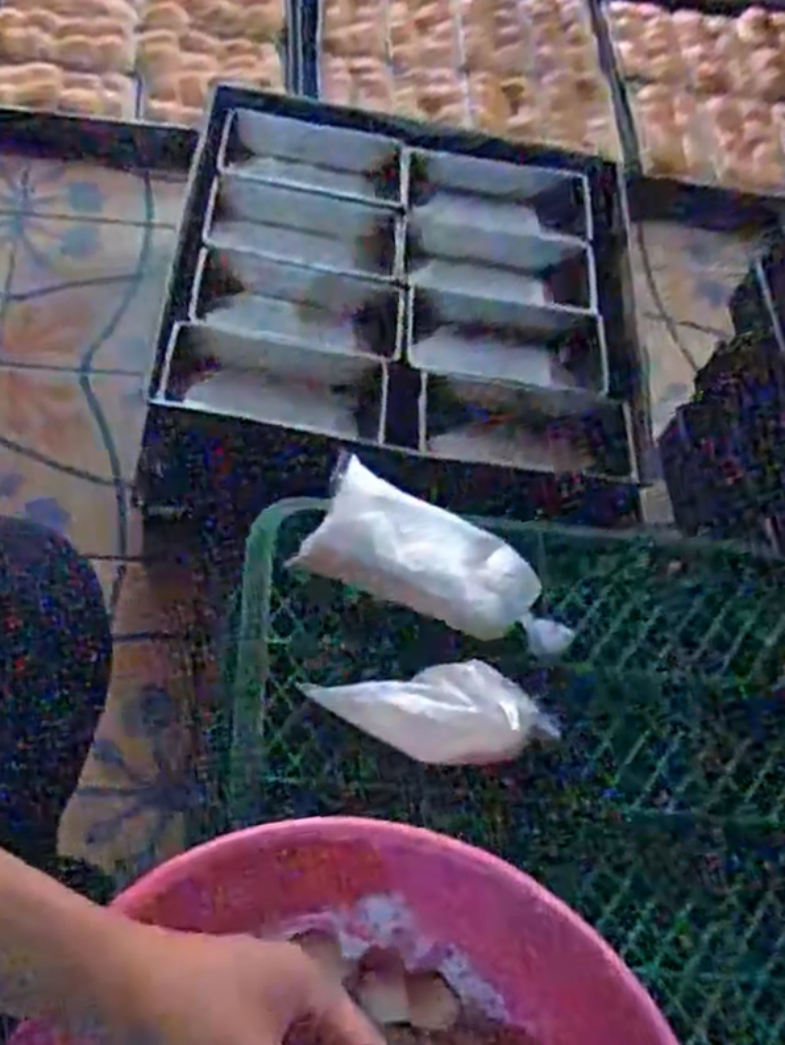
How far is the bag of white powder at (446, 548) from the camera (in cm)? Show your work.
Edges: (325, 512), (572, 633)
Real span ≈ 18.0 cm
Span in pixels = √((572 - 325)² + (633 - 512)²) = 275 px
Focal length ≈ 990 px
Depth = focal length × real span / span in pixels = 990 × 18.0 / 275 = 64.8 cm
